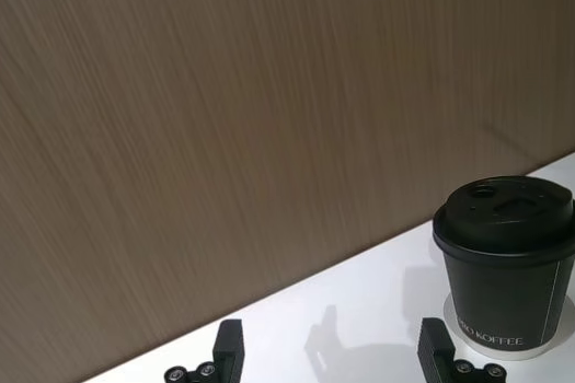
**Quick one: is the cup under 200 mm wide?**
Yes

